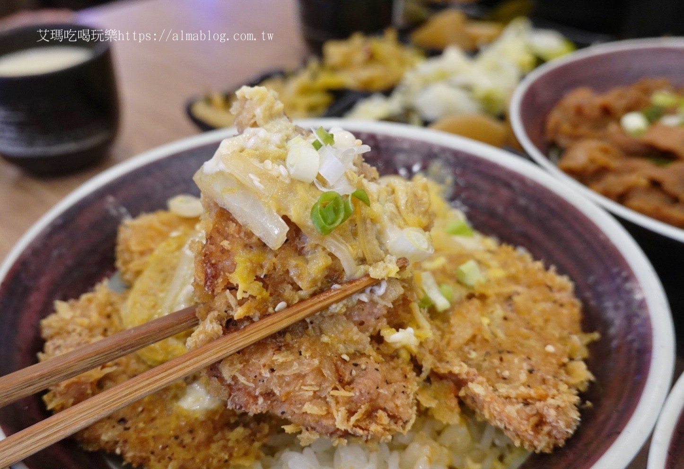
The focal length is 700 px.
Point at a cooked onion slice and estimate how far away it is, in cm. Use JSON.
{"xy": [245, 208], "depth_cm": 17.7}
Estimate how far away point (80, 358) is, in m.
0.183
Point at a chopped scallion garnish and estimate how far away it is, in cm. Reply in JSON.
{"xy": [334, 210], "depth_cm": 17.7}
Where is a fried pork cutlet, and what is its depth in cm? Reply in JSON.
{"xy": [294, 271], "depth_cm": 18.2}
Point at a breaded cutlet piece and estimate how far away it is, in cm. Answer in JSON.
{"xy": [305, 352], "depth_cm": 18.3}
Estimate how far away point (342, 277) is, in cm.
18.7
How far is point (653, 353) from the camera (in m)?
0.195
